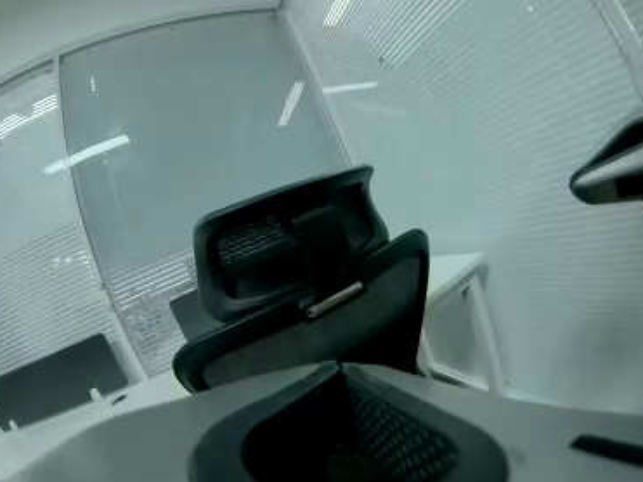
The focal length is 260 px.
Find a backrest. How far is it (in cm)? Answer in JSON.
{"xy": [285, 243], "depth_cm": 40.1}
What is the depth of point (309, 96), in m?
1.34
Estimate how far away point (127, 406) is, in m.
0.68
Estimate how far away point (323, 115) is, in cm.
135.3
